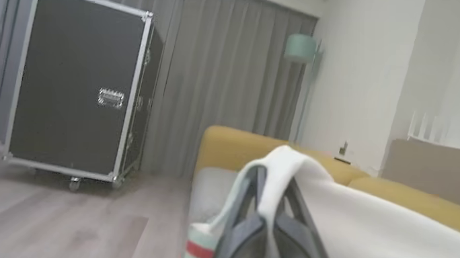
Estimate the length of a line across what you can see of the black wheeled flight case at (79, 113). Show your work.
True size ≈ 117.7 cm
Opposite edges: (67, 175), (103, 0)
Size in the image = sqrt((103 - 67)^2 + (175 - 0)^2) = 179 px
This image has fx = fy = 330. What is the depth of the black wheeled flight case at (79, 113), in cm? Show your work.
Distance from the camera = focal length * true size / size in the image = 330 * 117.7 / 179 = 217.0 cm
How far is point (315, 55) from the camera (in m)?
3.10
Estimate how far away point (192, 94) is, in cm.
340.2
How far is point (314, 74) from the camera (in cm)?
330.1
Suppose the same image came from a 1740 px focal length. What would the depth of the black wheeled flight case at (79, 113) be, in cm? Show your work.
Distance from the camera = focal length * true size / size in the image = 1740 * 117.7 / 179 = 1144.1 cm
